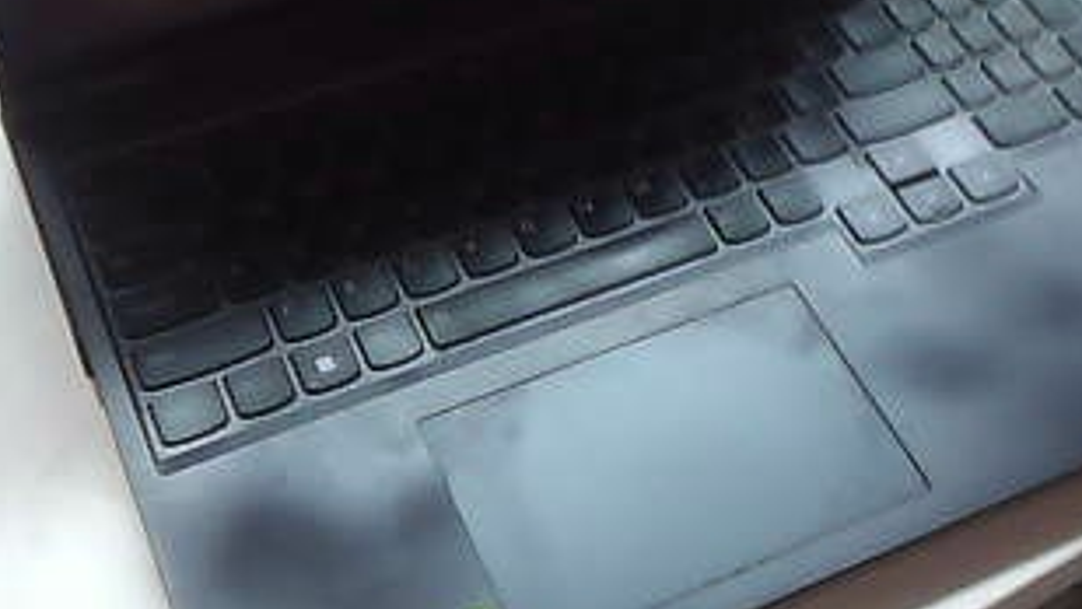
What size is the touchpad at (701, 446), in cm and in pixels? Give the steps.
Real size ≈ 11.8 cm
Edge pixels: (477, 541), (857, 380)
Size in pixels = √((857 - 477)² + (541 - 380)²) = 413 px
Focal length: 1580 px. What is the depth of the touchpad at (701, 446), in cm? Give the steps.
Distance = focal length · real size / size in pixels = 1580 · 11.8 / 413 = 45.1 cm
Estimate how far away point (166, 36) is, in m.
0.500
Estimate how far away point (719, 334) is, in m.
0.461
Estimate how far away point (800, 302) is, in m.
0.469
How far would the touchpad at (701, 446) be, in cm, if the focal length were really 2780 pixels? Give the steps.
Distance = focal length · real size / size in pixels = 2780 · 11.8 / 413 = 79.4 cm
